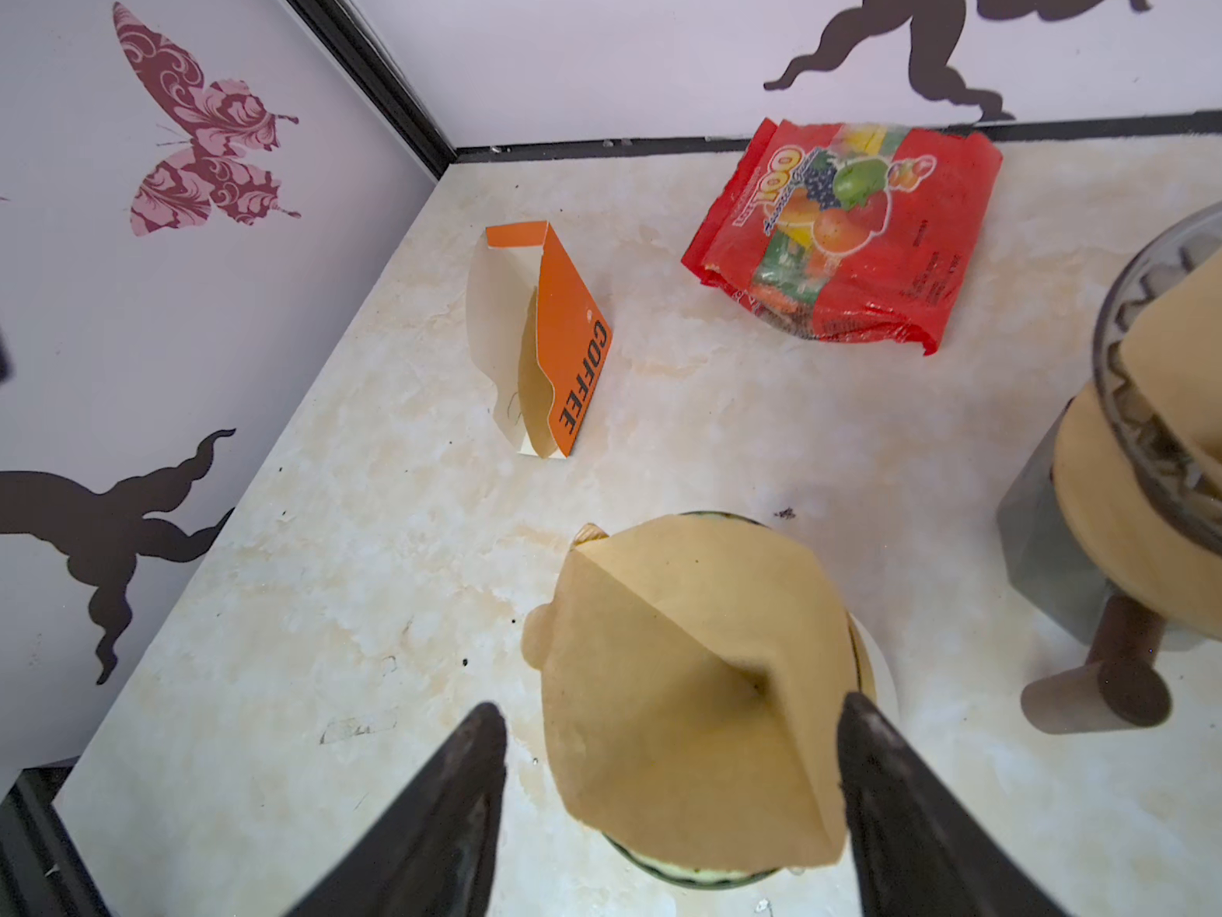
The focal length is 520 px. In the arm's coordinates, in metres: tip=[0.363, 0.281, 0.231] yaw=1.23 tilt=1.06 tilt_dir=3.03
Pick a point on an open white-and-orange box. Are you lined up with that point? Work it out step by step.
Open white-and-orange box: at (565, 348)
Going straight down, the gripper lands at: (817, 750)
Error right in the image ≈ -0.131 m
Error up in the image ≈ 0.231 m
Image right, in the arm's axes = (cos(yaw), sin(yaw)) = (cos(1.23), sin(1.23)) = (0.334, 0.942)
Image up, in the arm's axes = (-sin(yaw), cos(yaw)) = (-0.942, 0.334)
Move = error right · image right + error up · image up = -0.131 · (0.334, 0.942) + 0.231 · (-0.942, 0.334) = (-0.261, -0.046) m
New position = tip + move = (0.363, 0.281) + (-0.261, -0.046) = (0.102, 0.235) m
Distance to move = √((-0.261)² + (-0.046)²) = 0.265 m
Lined up (within 0.02 m)? 0.265 ≥ 0.02, so no
